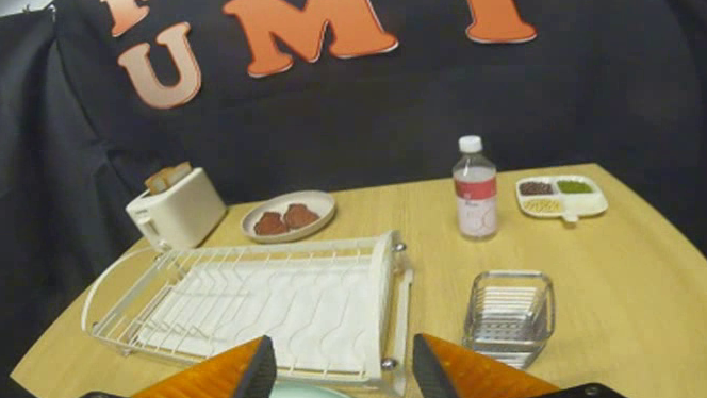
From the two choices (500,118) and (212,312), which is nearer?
(212,312)

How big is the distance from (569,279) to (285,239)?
45.0cm

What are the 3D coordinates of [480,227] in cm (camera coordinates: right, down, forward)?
(18.9, 3.5, 41.5)

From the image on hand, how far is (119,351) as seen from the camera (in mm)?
312

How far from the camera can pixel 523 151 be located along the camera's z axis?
591 millimetres

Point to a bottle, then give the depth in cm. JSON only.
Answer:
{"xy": [475, 188], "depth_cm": 39.2}

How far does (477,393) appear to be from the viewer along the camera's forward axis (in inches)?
3.20

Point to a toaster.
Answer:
(175, 210)

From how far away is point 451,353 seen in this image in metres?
0.11

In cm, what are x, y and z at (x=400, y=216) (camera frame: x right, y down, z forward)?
(8.3, 3.1, 52.9)

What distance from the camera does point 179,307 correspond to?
0.39m

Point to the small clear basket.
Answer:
(511, 314)

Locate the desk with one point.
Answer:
(629, 315)

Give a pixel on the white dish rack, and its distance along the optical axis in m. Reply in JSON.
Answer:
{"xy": [267, 301], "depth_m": 0.374}

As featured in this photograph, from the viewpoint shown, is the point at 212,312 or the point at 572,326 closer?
the point at 572,326

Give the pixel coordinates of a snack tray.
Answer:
[561, 196]

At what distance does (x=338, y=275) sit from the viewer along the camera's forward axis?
1.290 feet

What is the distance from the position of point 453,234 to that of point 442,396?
39.0 centimetres

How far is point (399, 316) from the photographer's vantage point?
335mm

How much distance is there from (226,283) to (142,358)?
7.21 inches

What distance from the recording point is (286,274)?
420mm

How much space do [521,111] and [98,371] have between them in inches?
36.53

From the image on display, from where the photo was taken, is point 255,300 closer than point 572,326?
No
